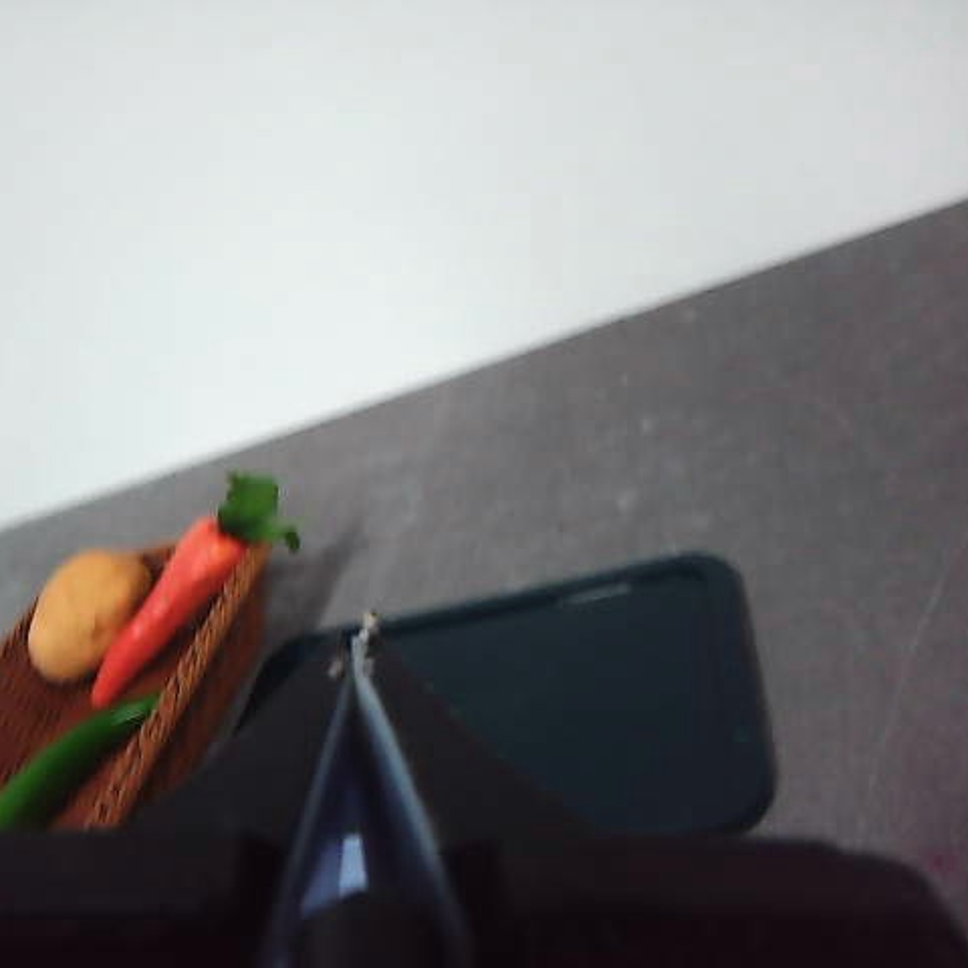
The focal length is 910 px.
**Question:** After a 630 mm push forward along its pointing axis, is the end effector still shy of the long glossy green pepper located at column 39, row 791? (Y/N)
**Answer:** N

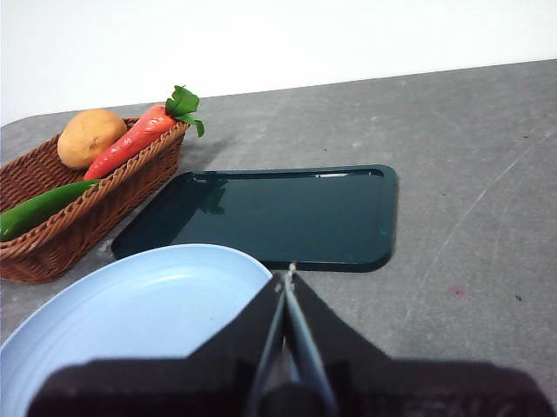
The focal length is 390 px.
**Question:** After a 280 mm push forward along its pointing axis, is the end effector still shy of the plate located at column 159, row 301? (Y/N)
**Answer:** N

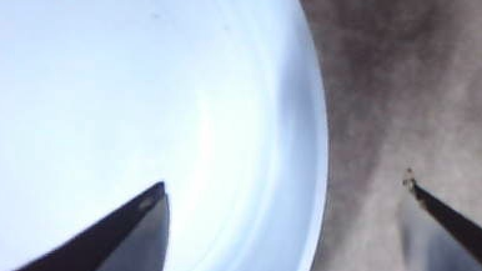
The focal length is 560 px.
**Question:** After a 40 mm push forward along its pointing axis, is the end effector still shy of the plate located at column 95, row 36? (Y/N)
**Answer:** Y

